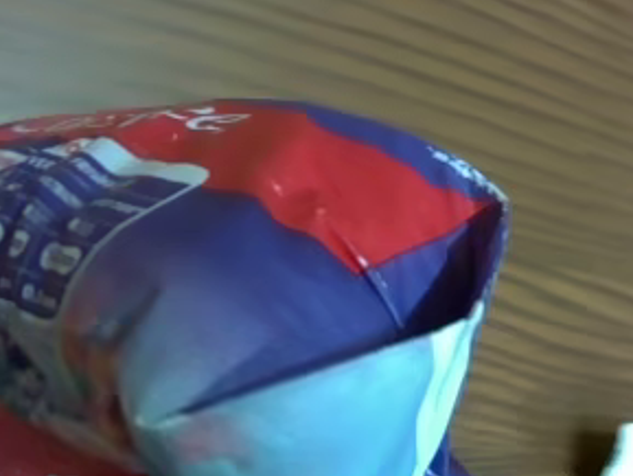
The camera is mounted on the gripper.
Prompt: The surface at <20, 40> nearer to the lens than the surface at <522, 371>? Yes or no?
Response: Yes

Prompt: What depth does the camera see the surface at <618, 165> at? In millimetres, please.
Response: 311 mm

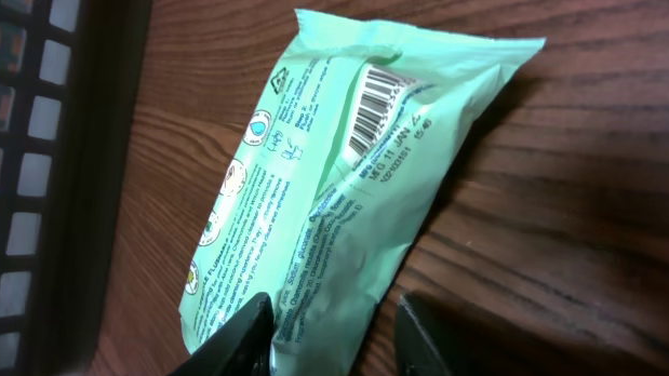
Prompt: What depth does the camera see the surface at <572, 329> at? In millimetres, please.
Response: 75 mm

